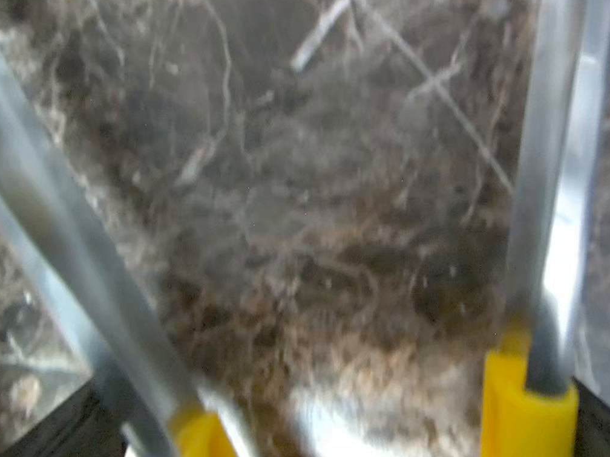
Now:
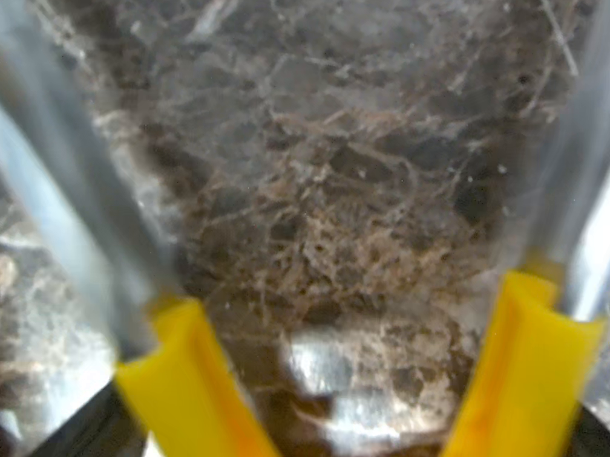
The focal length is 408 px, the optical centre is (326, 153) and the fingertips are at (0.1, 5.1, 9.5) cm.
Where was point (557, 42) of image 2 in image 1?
[484, 156]
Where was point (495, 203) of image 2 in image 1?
[452, 302]
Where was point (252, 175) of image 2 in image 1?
[234, 291]
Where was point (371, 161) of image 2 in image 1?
[335, 272]
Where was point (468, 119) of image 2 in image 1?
[415, 228]
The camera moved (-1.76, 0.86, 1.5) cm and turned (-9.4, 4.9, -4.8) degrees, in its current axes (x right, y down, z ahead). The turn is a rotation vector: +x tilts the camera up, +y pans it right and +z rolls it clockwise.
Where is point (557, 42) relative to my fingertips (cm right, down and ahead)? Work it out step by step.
Same point in image 1: (484, 156)
Lens distortion: small
Without the rotation = (484, 156) rotated by (9.4, -4.9, 4.8) degrees = (448, 101)
Disparity in x = 448 − 557 = -109 px
Pixels from centre = 448 − 326 = 122 px
Depth = (focal length × move right − pixels from centre × move ahead) ÷ disparity = (408 × (-1.76) − 122 × 1.5) ÷ (-109) = (-718.08 − 183) ÷ (-109) = -901.08 ÷ (-109) = 8.3 cm
Right of the camera ≈ 4.7 cm
Down from the camera ≈ -2.1 cm
From the fingertips = (right, down, depth) − fingertips = (4.7, -2.1, 8.3) − (0.1, 5.1, 9.5) = (4.6, -7.2, -1.2) cm
Is that point where the fingertips would close? no
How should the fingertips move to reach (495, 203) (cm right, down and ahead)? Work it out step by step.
Same point in image 1: (452, 302)
Lens distortion: small
Without the rotation = (452, 302) rotated by (9.4, -4.9, 4.8) degrees = (401, 235)
Disparity in x = 401 − 495 = -94 px
Pixels from centre = 401 − 326 = 75 px
Depth = (focal length × move right − pixels from centre × move ahead) ÷ disparity = (408 × (-1.76) − 75 × 1.5) ÷ (-94) = (-718.08 − 112.5) ÷ (-94) = -830.58 ÷ (-94) = 8.8 cm
Right of the camera = (x − centre x) × depth ÷ focal length = (495 − 326) × 8.8 ÷ 408 = 3.6 cm
Down from the camera = (y − centre y) × depth ÷ focal length = (203 − 153) × 8.8 ÷ 408 = 1.1 cm
From the fingertips = (right, down, depth) − fingertips = (3.6, 1.1, 8.8) − (0.1, 5.1, 9.5) = (3.5, -4.0, -0.7) cm
Is that point where the fingertips would close? no
